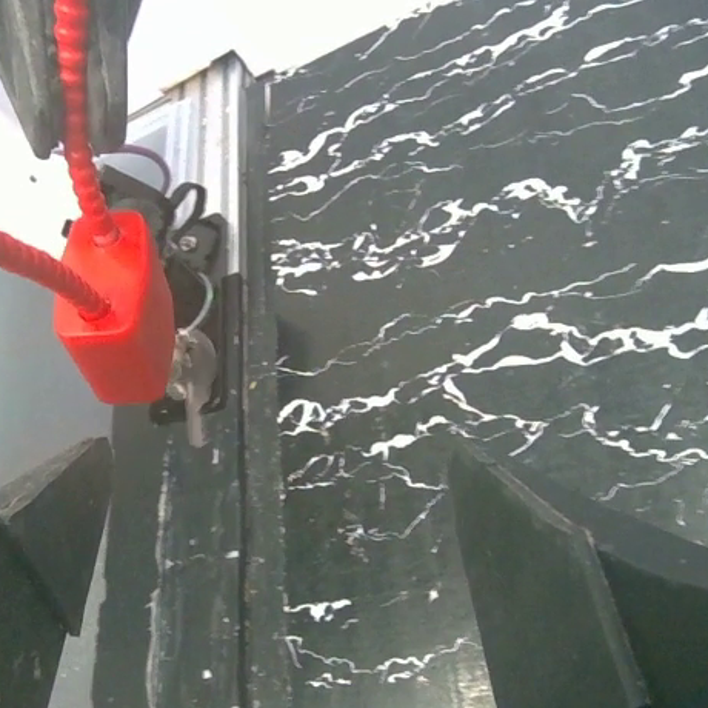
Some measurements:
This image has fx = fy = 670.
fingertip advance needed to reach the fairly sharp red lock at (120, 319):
0.011 metres
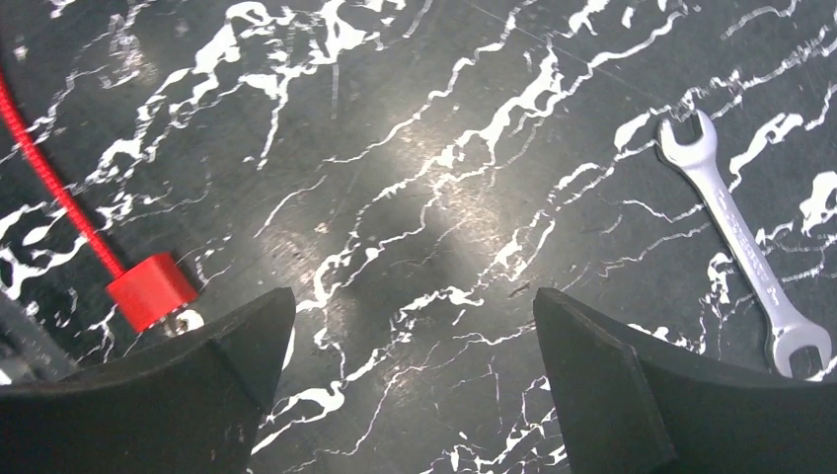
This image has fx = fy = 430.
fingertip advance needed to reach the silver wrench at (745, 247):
0.078 metres
